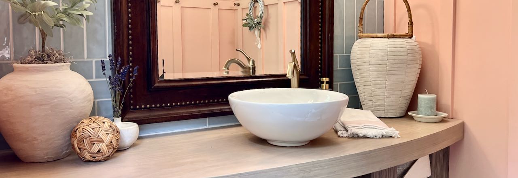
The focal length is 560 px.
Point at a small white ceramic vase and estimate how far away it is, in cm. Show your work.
Pixel: (126, 133)
Edges: (121, 118), (128, 147)
Apparent size = √((128 − 121)² + (147 − 118)²) = 30 px
Physical size ≈ 9.9 cm
Depth = focal length × physical size / apparent size = 560 × 9.9 / 30 = 184.8 cm
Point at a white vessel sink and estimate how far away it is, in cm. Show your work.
Pixel: (287, 113)
Edges: (233, 112), (340, 113)
Apparent size = √((340 − 233)² + (113 − 112)²) = 107 px
Physical size ≈ 34.2 cm
Depth = focal length × physical size / apparent size = 560 × 34.2 / 107 = 179.0 cm
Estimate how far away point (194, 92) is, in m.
2.13
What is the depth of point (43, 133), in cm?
166.4
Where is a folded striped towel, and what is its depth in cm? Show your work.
Pixel: (362, 125)
Edges: (338, 121), (399, 132)
Apparent size = √((399 − 338)² + (132 − 121)²) = 62 px
Physical size ≈ 22.6 cm
Depth = focal length × physical size / apparent size = 560 × 22.6 / 62 = 204.1 cm
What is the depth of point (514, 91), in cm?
205.6
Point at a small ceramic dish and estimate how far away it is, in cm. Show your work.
Pixel: (427, 117)
Edges: (408, 114), (447, 115)
Apparent size = √((447 − 408)² + (115 − 114)²) = 39 px
Physical size ≈ 15.8 cm
Depth = focal length × physical size / apparent size = 560 × 15.8 / 39 = 226.9 cm
